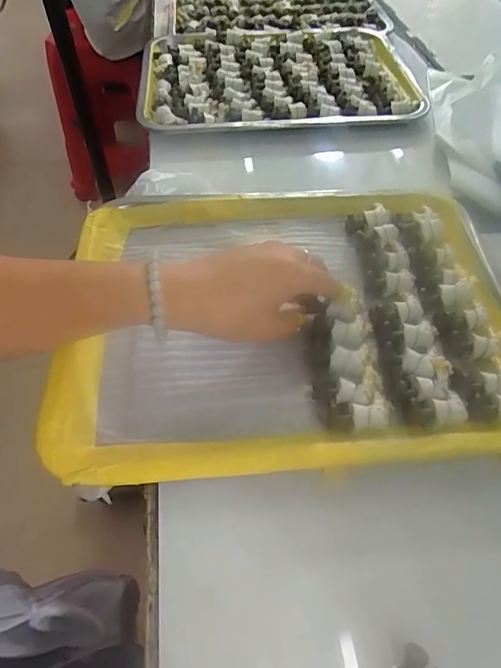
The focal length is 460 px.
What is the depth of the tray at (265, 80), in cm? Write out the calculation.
Opposite edges: (137, 106), (427, 98)
Actual size ≈ 37.2 cm
Size in pixels = √((427 - 137)² + (106 - 98)²) = 290 px
Distance from the camera = focal length × actual size / size in pixels = 460 × 37.2 / 290 = 59.0 cm
